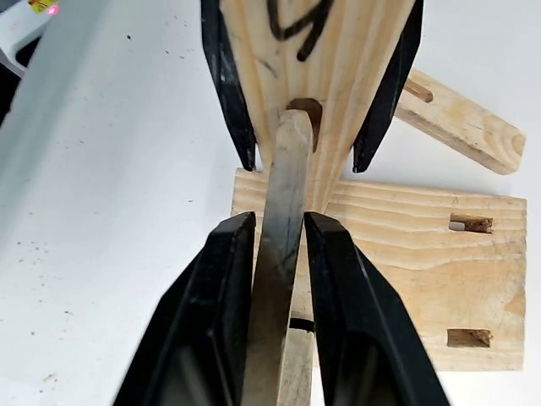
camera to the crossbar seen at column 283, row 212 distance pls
Roughly 0.089 meters.

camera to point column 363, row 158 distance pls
Roughly 0.130 meters.

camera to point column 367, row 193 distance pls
Roughly 0.186 meters.

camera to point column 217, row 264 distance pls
Roughly 0.066 meters.

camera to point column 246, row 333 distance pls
Roughly 0.075 meters.

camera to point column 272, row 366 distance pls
Roughly 0.074 meters.

